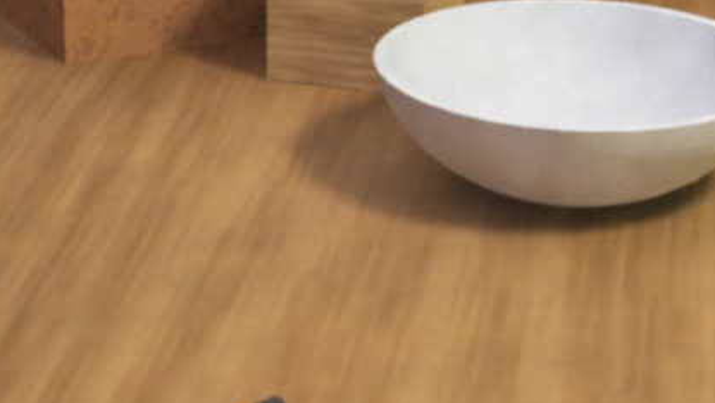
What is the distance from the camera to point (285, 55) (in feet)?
2.748

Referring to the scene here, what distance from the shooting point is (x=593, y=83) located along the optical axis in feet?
2.643

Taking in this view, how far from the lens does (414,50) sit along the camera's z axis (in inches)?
30.93

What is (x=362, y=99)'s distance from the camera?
82.8 centimetres

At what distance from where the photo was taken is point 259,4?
879 millimetres

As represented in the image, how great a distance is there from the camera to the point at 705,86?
788mm

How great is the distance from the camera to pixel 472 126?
0.716 m

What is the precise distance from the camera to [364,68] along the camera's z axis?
0.831 m

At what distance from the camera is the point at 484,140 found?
71.6 cm

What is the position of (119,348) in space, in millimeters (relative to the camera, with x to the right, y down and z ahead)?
(-58, 36, 656)
